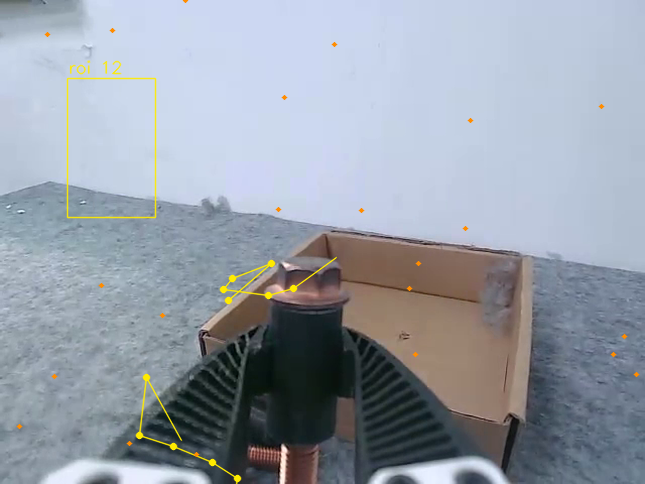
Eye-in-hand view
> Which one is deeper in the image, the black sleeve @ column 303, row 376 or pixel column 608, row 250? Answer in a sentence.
In this photo, of pixel column 608, row 250 and the black sleeve @ column 303, row 376, the more distant one is pixel column 608, row 250.
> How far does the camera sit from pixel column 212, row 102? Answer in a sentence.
The range from the camera to pixel column 212, row 102 is 19.3 inches.
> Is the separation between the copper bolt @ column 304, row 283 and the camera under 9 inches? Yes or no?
Yes.
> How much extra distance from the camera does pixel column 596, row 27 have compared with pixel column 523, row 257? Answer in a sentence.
Behind pixel column 523, row 257, at a greater camera distance, sits pixel column 596, row 27, by 1.7 inches.
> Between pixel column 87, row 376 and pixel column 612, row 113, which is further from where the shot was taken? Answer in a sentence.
Out of pixel column 612, row 113 and pixel column 87, row 376, the one further from the camera is pixel column 612, row 113.
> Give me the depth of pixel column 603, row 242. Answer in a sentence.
Relative to the camera, pixel column 603, row 242 sits at a depth of 15.0 inches.
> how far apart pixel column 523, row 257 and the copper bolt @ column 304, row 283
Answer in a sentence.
The direct distance between pixel column 523, row 257 and the copper bolt @ column 304, row 283 works out to 8.8 inches.
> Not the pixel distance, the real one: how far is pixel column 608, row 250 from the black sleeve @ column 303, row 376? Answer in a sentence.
The 3D distance between pixel column 608, row 250 and the black sleeve @ column 303, row 376 comes to 14.4 inches.
